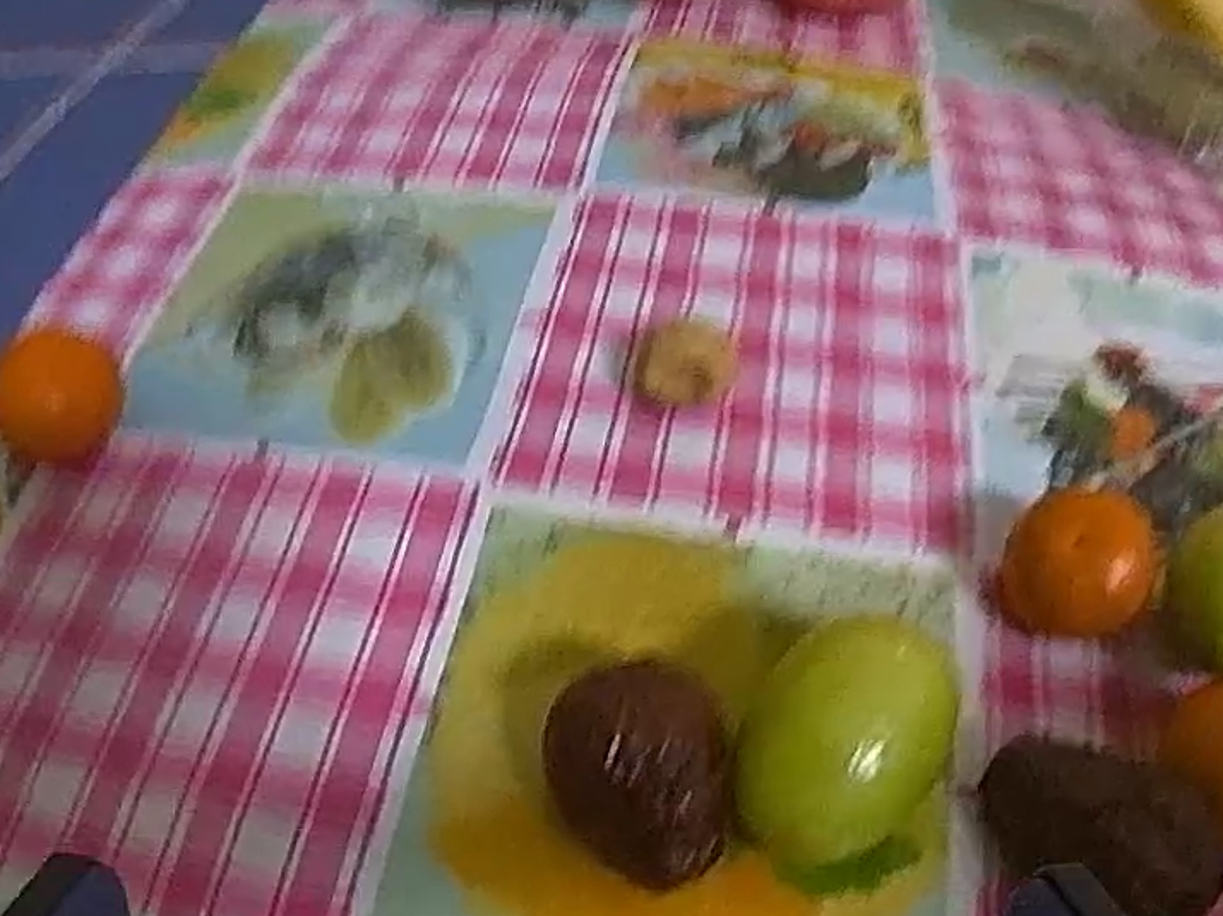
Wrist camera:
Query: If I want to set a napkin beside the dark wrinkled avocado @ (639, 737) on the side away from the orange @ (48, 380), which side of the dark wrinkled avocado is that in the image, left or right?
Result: right
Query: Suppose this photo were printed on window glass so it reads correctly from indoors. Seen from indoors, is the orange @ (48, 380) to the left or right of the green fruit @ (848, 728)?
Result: left
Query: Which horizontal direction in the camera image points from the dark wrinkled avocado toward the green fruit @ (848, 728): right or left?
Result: right
